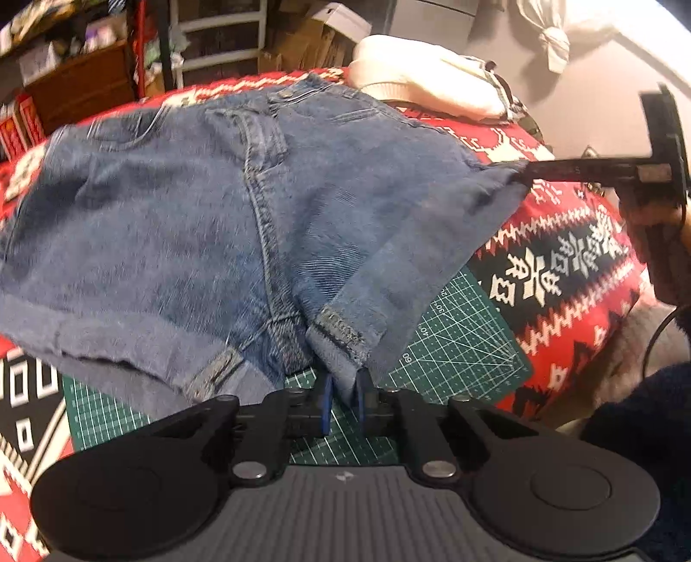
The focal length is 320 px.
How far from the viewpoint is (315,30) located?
102.8 centimetres

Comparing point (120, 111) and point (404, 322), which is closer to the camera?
point (404, 322)

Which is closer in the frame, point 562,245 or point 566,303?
point 566,303

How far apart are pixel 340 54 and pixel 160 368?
158.0 cm

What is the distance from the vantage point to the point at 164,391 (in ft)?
0.504

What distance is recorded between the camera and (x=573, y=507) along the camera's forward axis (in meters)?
0.039

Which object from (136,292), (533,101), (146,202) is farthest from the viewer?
(533,101)

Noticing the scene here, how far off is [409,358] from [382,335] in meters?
0.024

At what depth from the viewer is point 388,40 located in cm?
36.4

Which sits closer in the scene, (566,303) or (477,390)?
(477,390)

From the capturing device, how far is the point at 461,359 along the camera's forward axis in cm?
19.7

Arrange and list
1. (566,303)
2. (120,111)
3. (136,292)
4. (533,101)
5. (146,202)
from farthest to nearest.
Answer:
(533,101)
(120,111)
(566,303)
(146,202)
(136,292)

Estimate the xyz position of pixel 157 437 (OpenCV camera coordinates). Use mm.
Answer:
(-47, 34, 65)

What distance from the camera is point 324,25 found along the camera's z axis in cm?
99.2

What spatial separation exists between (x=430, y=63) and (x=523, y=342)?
0.411 meters

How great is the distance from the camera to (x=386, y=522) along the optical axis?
0.046 meters

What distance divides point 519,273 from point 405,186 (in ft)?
0.404

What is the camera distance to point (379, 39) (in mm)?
363

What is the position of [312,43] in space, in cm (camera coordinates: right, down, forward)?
(-15.0, -113.7, 108.2)

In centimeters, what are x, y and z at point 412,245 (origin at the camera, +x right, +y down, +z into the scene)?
(4.6, -3.8, 21.7)

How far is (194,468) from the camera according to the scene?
2.19 inches

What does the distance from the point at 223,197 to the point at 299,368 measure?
140 millimetres

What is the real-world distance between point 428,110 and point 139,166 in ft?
1.258
